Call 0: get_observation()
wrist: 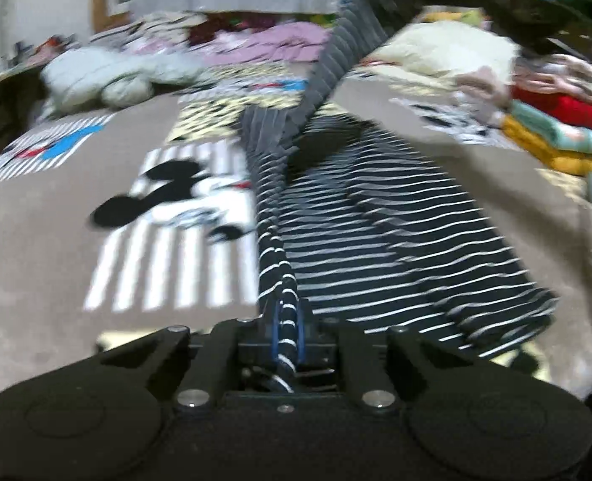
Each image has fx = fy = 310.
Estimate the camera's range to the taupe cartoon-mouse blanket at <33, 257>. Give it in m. 0.213
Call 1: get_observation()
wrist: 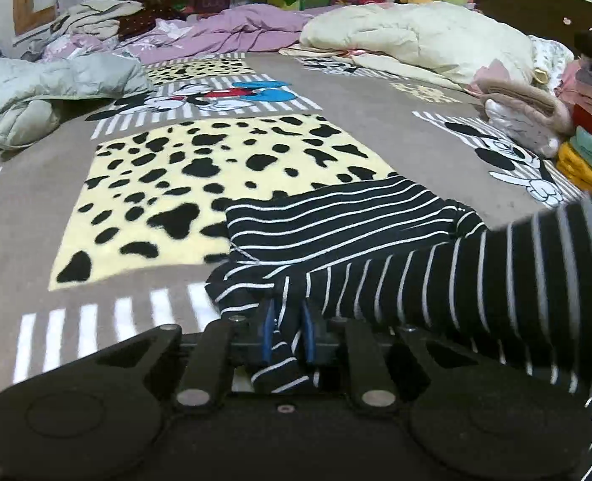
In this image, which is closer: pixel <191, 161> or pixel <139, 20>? pixel <191, 161>
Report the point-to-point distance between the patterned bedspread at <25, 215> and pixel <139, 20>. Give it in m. 0.990
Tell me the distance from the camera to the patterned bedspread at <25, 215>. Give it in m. 0.216
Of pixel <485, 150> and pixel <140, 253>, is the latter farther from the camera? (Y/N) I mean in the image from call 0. N.
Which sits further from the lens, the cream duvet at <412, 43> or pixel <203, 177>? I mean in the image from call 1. cream duvet at <412, 43>
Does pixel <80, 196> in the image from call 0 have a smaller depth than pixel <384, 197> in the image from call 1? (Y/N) N.
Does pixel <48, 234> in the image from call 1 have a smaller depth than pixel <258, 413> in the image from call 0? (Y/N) N.
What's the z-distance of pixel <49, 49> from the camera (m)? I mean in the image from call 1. 0.688
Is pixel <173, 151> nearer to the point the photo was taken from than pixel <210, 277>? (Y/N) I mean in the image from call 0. N.
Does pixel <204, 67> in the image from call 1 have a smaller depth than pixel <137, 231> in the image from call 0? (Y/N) N.
